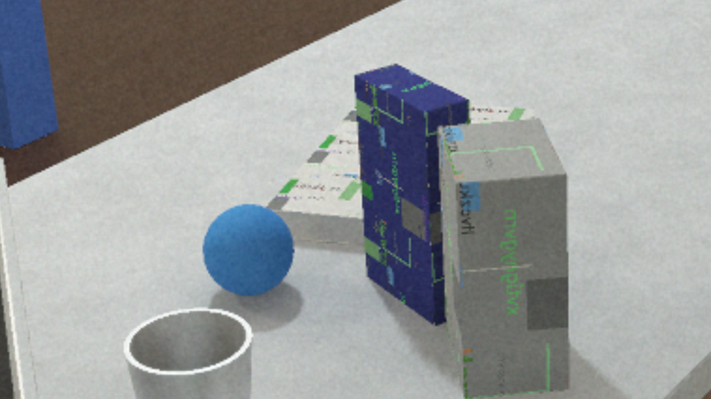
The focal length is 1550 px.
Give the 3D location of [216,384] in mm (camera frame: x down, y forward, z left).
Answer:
(102, 859, 76)

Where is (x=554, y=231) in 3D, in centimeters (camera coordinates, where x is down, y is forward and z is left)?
(2.0, 95.4, -12.3)

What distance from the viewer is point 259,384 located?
3.388 feet

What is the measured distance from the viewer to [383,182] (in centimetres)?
109.3

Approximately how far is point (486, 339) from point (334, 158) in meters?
0.352

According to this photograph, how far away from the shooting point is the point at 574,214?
4.039ft

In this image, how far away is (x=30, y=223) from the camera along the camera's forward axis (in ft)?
4.188

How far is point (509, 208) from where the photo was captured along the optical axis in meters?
0.945

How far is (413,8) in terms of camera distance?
172.1 cm

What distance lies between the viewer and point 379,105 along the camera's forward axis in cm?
106.7

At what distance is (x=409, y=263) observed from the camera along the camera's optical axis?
109.2 centimetres

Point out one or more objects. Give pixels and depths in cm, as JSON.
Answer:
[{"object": "box", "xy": [505, 257], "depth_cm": 95.9}, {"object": "ball", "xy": [248, 250], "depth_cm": 110.3}]

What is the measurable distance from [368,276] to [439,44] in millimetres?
512
